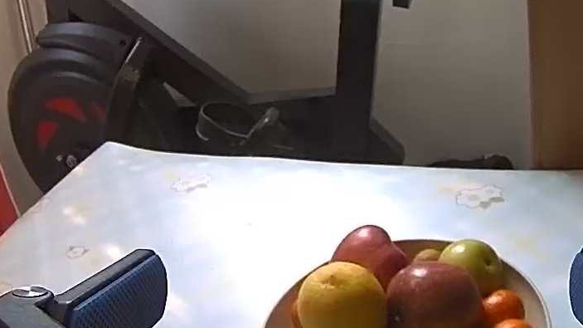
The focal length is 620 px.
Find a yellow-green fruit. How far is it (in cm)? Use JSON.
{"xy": [339, 304], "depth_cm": 36.1}
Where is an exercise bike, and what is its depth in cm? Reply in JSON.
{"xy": [104, 75], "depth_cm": 107.2}
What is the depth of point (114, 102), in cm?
105.7
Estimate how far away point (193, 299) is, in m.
0.49
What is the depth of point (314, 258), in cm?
51.4
